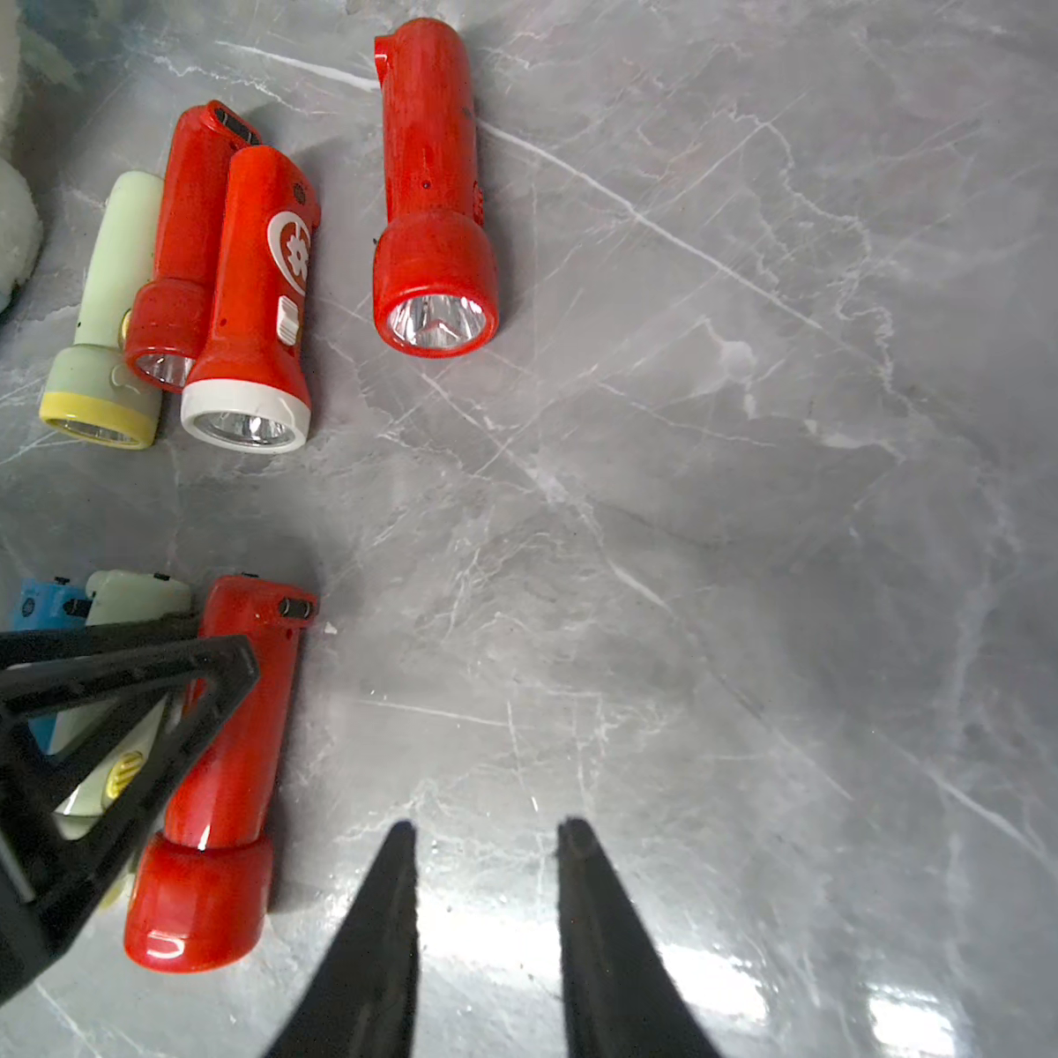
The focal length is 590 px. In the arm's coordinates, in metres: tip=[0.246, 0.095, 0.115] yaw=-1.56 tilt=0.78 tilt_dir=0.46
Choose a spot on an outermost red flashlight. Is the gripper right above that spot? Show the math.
Outermost red flashlight: pixel (165, 336)
Spot straight below the gripper: (605, 759)
Gap right in the image ≈ -0.163 m
Gap up in the image ≈ 0.148 m
Image right, in the arm's axes = (cos(yaw), sin(yaw)) = (cos(-1.56), sin(-1.56)) = (0.011, -1.000)
Image up, in the arm's axes = (-sin(yaw), cos(yaw)) = (1.000, 0.011)
Move = gap right · image right + gap up · image up = -0.163 · (0.011, -1.000) + 0.148 · (1.000, 0.011) = (0.146, 0.165) m
Target = tip + move = (0.246, 0.095) + (0.146, 0.165) = (0.392, 0.260) m
Length of the move = √(0.146² + 0.165²) = 0.220 m
Lined up (within 0.02 m)? 0.220 ≥ 0.02, so no
